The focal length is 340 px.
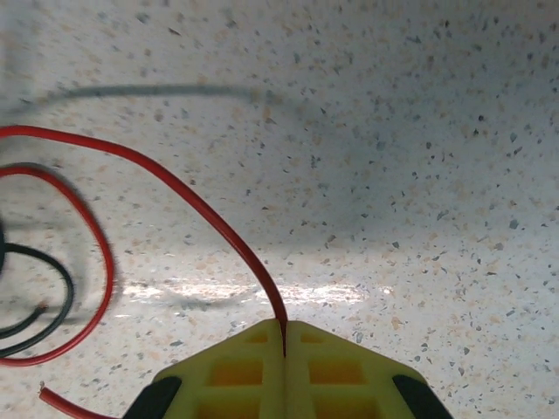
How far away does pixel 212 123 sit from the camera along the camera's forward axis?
0.13m

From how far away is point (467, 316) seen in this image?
142 millimetres

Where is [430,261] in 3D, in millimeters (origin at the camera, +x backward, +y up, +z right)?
(-138, -20, 60)

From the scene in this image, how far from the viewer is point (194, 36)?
12.2 cm

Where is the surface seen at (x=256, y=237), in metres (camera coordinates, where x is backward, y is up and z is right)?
(-0.138, -0.010, -0.010)

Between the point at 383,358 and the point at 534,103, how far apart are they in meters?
0.11

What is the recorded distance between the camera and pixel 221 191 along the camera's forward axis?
0.13 meters

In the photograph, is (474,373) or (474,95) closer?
(474,95)

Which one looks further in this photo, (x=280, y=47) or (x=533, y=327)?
(x=533, y=327)

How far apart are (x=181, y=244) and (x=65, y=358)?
78 mm

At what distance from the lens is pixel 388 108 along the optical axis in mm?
126

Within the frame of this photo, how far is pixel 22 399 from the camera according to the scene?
0.16 meters

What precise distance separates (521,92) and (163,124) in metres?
0.13

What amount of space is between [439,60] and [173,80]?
0.318ft

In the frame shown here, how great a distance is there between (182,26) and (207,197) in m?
0.06

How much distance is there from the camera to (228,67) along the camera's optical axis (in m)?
0.12

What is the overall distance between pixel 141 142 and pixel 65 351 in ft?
0.31

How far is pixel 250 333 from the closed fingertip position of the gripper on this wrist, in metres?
0.01

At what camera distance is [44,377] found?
0.507 ft

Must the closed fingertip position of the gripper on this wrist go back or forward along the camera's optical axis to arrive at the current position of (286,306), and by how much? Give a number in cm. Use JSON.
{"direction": "forward", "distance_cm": 5.1}

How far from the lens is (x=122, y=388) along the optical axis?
0.507ft

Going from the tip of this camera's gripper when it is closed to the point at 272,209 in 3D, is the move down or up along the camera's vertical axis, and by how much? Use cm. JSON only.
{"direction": "up", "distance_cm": 3.6}

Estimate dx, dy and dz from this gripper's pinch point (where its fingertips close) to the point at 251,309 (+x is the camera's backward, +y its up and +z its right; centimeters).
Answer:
(-5.1, -0.6, -1.4)

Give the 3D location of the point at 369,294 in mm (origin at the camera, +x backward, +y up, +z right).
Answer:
(-141, -34, 37)
